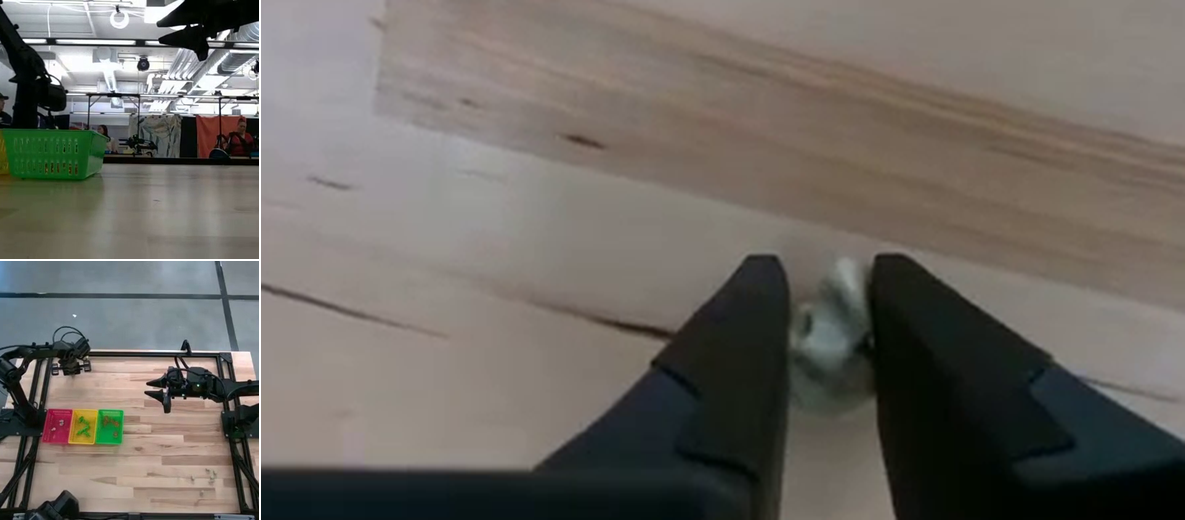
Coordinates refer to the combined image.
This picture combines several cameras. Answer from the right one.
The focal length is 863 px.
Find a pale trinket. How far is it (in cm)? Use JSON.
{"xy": [825, 330], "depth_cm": 10.4}
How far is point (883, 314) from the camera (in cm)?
8.9
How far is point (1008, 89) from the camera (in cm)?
9.8
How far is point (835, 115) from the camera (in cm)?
10.1
